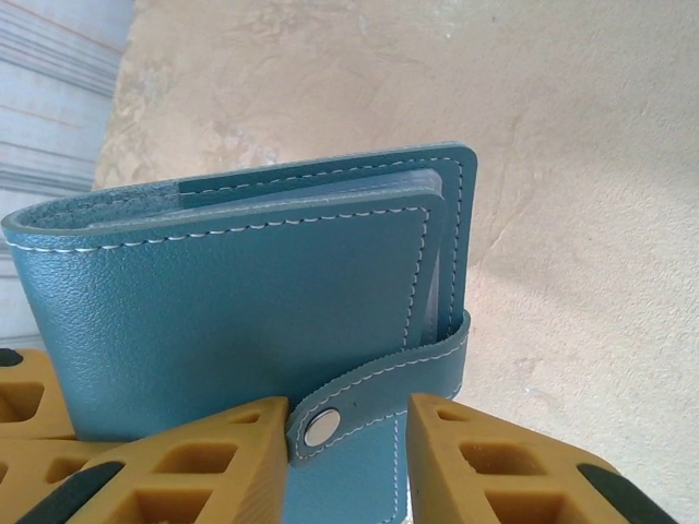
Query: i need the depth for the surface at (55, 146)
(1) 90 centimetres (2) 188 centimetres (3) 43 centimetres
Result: 3
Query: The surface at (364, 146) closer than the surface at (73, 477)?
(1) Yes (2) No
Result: 2
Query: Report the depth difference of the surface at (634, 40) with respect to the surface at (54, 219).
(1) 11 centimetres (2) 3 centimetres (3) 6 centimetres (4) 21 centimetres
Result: 1
